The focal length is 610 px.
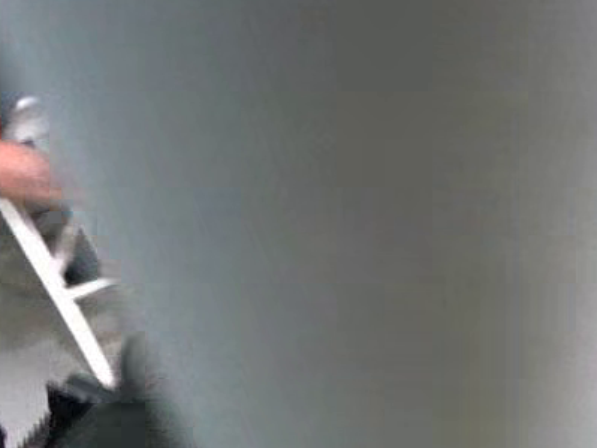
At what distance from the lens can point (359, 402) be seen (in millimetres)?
48

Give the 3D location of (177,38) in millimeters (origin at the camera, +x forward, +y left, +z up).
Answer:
(39, 8, 12)

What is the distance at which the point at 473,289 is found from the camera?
42mm

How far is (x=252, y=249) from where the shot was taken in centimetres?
4.4

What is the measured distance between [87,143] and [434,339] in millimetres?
30

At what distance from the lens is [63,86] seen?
0.148 feet

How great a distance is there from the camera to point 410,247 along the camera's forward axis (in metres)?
0.04

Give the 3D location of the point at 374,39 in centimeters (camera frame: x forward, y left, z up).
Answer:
(3.6, -0.5, 1.1)

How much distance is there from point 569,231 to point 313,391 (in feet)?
0.08

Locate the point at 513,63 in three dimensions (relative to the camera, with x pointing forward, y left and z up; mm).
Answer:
(36, -13, 10)

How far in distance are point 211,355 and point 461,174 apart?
0.088 feet

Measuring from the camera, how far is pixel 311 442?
0.05 metres

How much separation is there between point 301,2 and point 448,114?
11 millimetres

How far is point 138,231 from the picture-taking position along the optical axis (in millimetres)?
49

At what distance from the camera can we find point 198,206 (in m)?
0.04

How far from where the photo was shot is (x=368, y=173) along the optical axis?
40 mm
